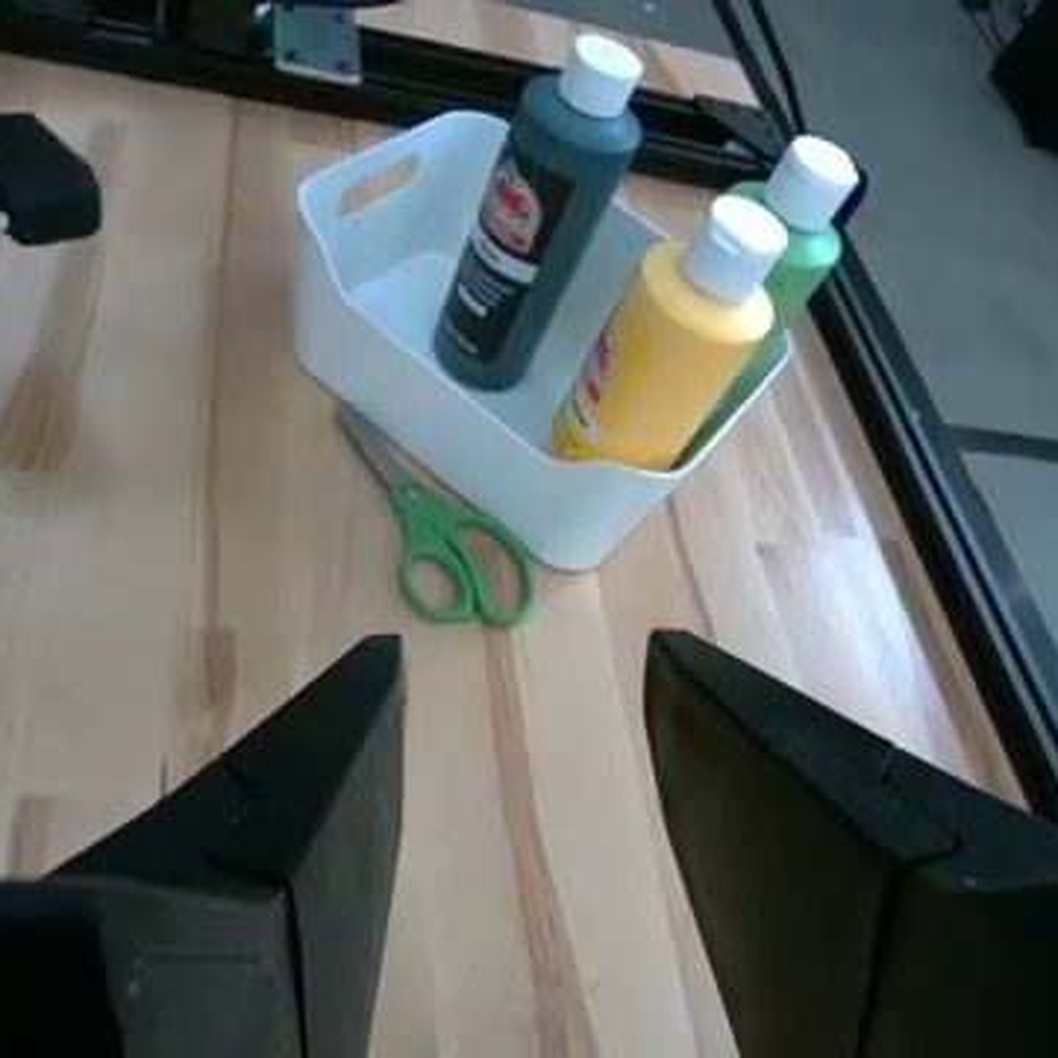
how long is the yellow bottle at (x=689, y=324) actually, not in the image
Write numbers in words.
One hundred one millimetres.

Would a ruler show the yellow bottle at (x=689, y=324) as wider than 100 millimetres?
No.

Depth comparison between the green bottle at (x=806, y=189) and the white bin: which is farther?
The white bin.

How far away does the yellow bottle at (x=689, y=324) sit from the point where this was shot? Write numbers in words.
Three hundred eight millimetres.

